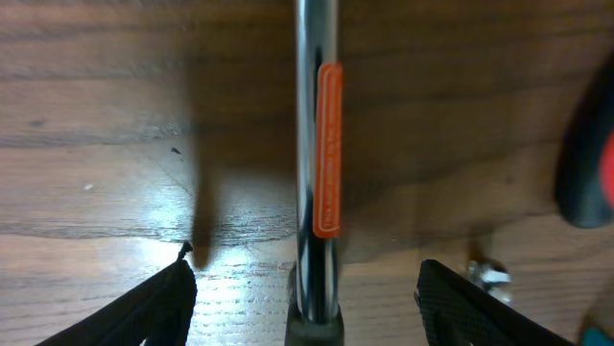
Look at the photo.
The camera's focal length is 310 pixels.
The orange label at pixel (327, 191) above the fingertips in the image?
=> Yes.
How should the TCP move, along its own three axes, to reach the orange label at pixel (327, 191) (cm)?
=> Roughly 0.5 cm right, 4.1 cm up and 1.6 cm back.
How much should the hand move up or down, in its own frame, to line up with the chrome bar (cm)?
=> Go 2.1 cm up.
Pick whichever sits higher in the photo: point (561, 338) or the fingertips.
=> The fingertips are higher in the photo.
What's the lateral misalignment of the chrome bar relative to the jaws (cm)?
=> 0.2 cm right, roughly.
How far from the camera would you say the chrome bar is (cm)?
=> I'd say 6.8 cm.
